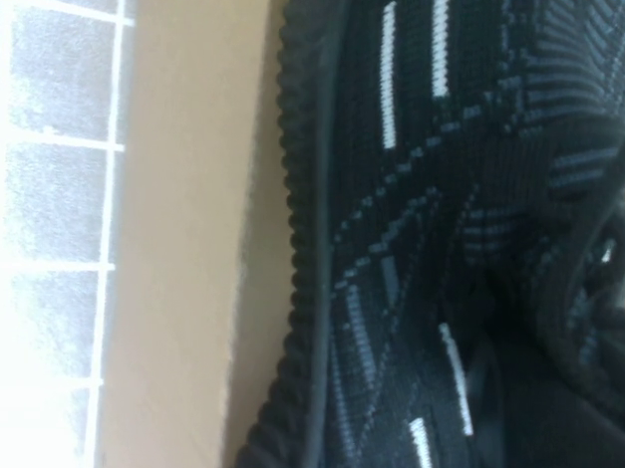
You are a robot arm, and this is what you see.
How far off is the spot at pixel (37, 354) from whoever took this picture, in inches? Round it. Approximately 9 inches.
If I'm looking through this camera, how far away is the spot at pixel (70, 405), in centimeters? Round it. I'd estimate 24 centimeters.
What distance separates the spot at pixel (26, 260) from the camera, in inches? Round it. 9 inches.
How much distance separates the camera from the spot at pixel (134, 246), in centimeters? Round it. It's about 22 centimeters away.
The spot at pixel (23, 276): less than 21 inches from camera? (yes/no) yes
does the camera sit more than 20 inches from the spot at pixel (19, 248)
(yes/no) no
